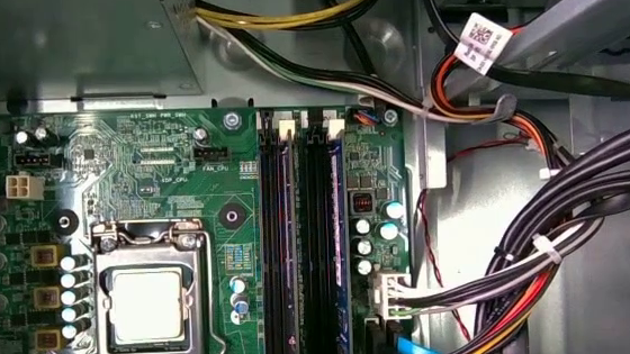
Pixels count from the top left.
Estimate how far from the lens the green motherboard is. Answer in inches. 7.6
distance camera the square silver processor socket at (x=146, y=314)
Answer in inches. 7.7
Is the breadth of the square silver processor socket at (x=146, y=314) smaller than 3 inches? Yes
